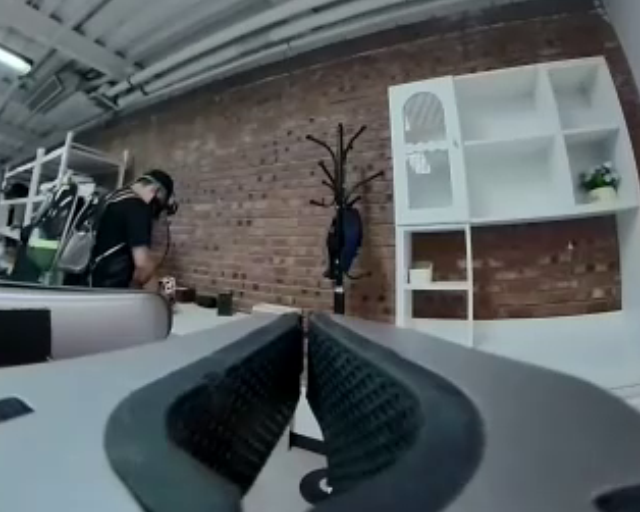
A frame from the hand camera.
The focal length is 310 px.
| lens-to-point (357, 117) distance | 1.74 meters |
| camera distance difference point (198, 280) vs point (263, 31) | 0.58 meters |
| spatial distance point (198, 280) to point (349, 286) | 1.18 meters |
